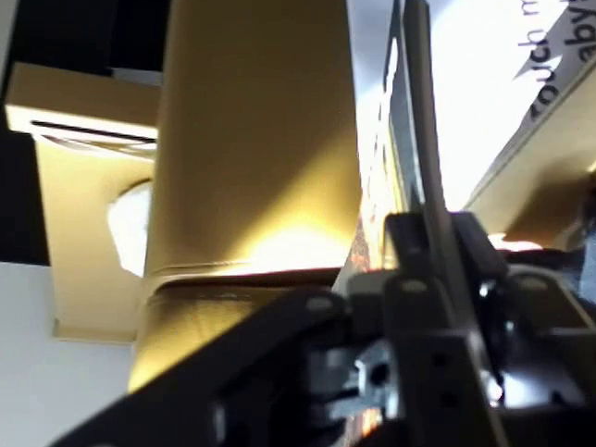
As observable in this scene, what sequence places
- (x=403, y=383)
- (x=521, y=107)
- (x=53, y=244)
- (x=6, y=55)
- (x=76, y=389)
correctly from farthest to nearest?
(x=6, y=55)
(x=76, y=389)
(x=53, y=244)
(x=521, y=107)
(x=403, y=383)

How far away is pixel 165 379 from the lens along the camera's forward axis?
0.337 ft

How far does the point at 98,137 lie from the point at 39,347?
1403 mm

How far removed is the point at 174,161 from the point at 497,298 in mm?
430

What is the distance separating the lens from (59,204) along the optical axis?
106.9 cm

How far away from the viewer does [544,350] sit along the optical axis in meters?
0.107

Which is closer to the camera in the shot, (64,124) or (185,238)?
(185,238)

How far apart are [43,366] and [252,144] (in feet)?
5.709

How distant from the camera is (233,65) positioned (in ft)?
1.784

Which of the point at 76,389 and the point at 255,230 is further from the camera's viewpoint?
the point at 76,389

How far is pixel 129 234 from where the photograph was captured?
3.440 feet

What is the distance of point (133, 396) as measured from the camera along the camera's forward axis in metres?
0.100

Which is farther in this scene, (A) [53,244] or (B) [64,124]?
(A) [53,244]

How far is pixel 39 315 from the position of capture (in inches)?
81.97

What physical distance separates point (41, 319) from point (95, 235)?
1011mm

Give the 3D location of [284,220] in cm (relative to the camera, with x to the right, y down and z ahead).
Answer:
(-1.0, -0.2, 49.6)

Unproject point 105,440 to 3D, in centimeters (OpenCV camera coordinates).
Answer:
(-2.5, 2.8, 9.0)

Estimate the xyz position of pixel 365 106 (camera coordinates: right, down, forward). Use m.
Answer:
(0.049, -0.086, 0.492)

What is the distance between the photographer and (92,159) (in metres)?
0.904

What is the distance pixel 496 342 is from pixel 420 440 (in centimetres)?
5.8

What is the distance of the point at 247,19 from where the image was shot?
1.821 ft

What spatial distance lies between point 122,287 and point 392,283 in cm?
146.6

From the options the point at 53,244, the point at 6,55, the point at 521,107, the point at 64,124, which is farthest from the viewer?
the point at 6,55
